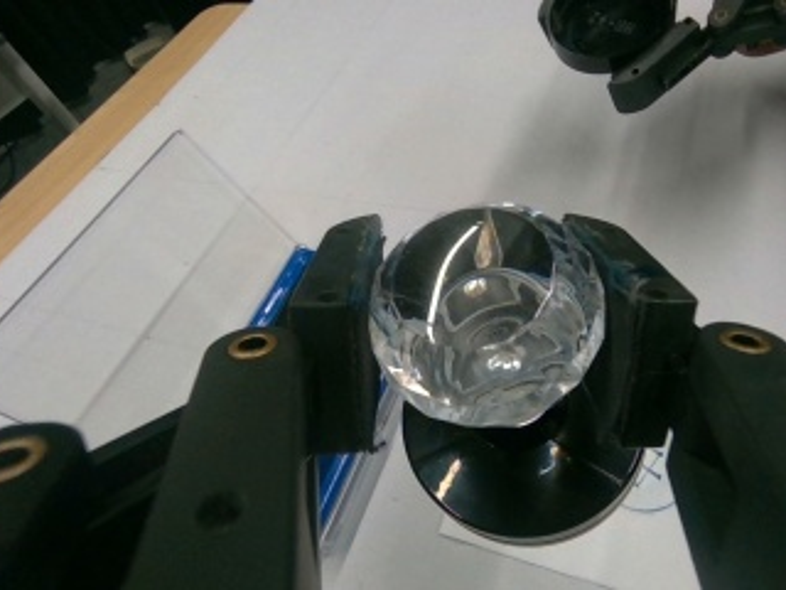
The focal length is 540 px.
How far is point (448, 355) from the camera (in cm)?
8.8
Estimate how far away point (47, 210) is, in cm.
41.1
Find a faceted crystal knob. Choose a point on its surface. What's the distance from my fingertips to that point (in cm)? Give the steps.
Where the fingertips would meet: pixel (468, 272), depth ≈ 10.8 cm
Faceted crystal knob: pixel (485, 323), depth ≈ 9.0 cm
Forward = object depth − fingertip depth = 9.0 − 10.8 = -1.8 cm
Right of the fingertips ≈ 0.2 cm
Down from the fingertips ≈ 0.9 cm
Straight-line distance = √(forward² + right² + down²) = √((-1.8)² + 0.2² + 0.9²) = 2.0 cm
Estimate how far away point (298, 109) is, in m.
0.407
